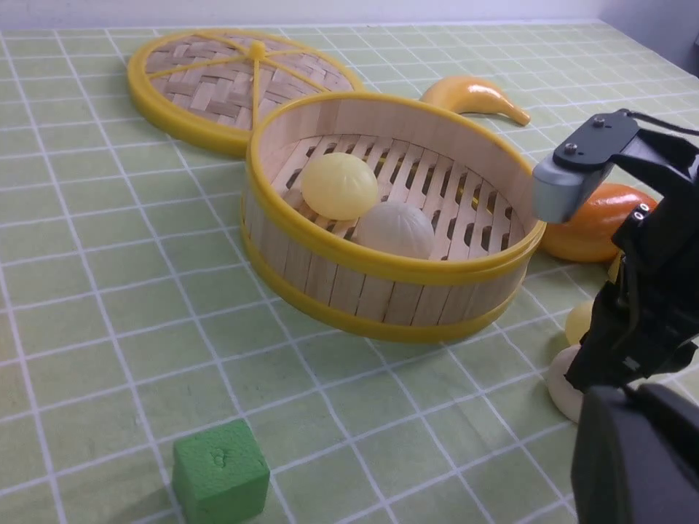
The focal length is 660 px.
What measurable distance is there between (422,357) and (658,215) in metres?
0.168

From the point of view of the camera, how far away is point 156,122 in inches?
22.13

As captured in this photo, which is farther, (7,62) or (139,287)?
(7,62)

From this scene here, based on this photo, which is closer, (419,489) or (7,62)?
(419,489)

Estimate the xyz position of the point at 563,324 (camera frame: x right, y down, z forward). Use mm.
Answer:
(155, 45, 473)

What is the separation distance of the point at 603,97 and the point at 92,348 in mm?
694

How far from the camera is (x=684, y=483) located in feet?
0.280

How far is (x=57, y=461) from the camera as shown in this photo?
12.77 inches

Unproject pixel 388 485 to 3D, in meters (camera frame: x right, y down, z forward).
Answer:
(0.021, 0.118, 0.346)

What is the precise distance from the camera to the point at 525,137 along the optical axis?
2.280 ft

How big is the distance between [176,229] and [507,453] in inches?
10.59

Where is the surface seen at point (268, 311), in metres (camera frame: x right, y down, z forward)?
(-0.052, 0.032, 0.427)

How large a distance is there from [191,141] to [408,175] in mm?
182

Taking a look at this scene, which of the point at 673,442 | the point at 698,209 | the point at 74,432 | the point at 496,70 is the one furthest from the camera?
the point at 496,70

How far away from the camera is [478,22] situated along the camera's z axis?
3.091ft

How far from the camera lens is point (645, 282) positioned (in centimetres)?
32.8

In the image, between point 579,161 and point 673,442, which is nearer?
point 673,442

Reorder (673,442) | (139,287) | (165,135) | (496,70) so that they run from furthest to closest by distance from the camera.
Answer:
1. (496,70)
2. (165,135)
3. (139,287)
4. (673,442)

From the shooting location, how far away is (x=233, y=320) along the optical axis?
0.414m

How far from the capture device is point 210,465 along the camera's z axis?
0.984ft

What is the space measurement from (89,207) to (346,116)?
0.214 metres

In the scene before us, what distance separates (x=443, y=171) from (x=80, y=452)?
1.163ft

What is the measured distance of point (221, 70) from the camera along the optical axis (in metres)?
0.603
